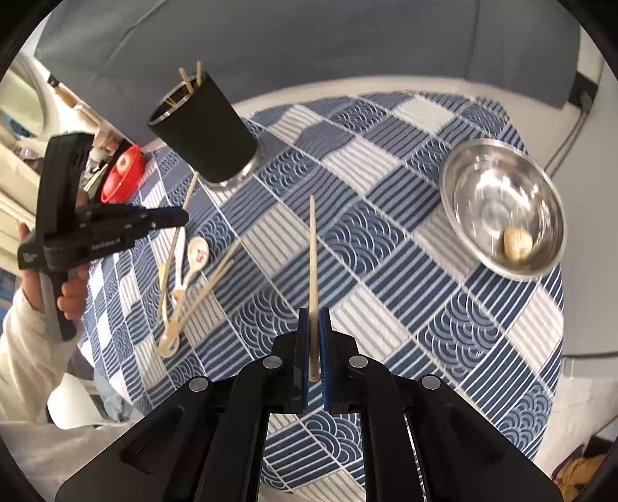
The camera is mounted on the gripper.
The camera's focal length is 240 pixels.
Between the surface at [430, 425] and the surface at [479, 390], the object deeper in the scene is the surface at [479, 390].
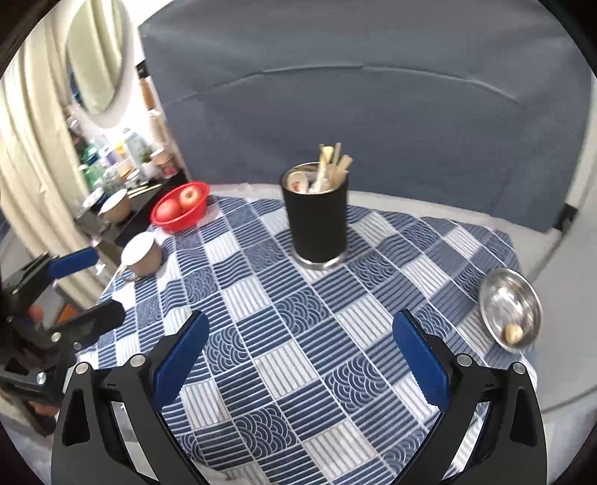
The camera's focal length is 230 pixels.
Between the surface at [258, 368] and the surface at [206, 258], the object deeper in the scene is the surface at [206, 258].
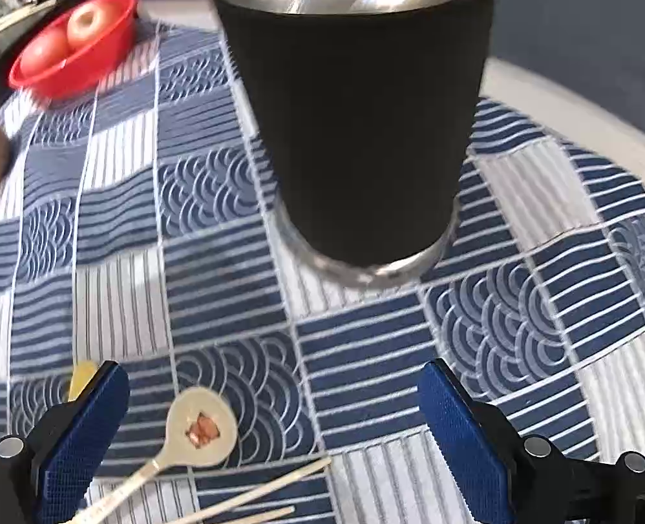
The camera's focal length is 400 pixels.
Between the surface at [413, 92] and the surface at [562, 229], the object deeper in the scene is the surface at [562, 229].
